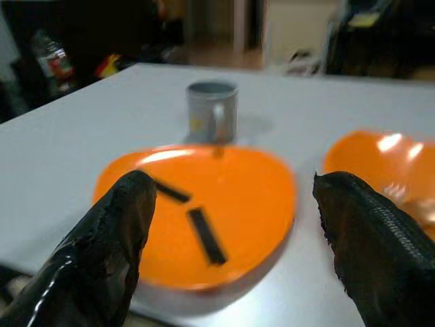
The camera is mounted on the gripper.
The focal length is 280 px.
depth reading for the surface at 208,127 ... 398 mm
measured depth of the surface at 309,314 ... 200 mm
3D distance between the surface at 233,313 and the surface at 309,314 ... 55 mm
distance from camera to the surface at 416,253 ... 59 mm
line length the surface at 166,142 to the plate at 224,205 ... 168 mm
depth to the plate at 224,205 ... 295 mm
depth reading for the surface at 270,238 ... 251 mm
